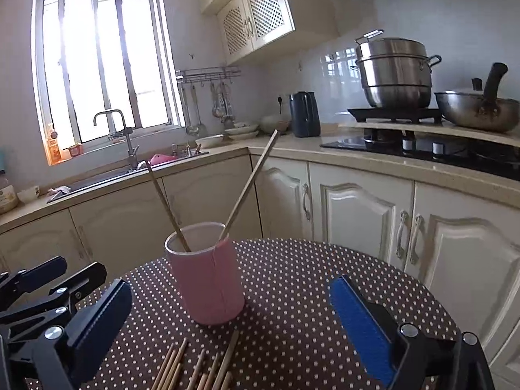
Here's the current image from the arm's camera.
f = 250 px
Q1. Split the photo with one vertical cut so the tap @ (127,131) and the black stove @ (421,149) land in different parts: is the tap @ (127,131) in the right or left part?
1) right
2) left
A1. 2) left

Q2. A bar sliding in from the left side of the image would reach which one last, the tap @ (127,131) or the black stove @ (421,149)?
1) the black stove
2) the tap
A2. 1) the black stove

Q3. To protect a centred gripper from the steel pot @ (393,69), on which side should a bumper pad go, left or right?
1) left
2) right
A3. 2) right

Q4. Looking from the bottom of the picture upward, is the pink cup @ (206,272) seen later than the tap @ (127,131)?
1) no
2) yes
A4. 1) no

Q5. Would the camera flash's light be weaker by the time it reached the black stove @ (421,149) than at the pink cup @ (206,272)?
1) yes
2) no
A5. 1) yes

